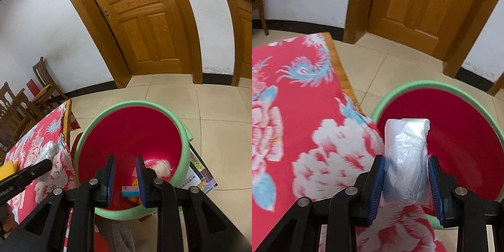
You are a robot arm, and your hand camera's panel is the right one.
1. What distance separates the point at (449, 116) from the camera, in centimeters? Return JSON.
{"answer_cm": 32.2}
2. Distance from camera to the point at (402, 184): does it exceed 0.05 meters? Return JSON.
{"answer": true}
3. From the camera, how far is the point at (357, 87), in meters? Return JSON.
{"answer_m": 0.991}
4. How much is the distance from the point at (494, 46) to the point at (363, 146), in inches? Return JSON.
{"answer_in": 49.1}
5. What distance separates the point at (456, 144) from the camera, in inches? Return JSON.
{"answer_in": 14.1}
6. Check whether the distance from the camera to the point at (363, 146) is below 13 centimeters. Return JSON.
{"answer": false}
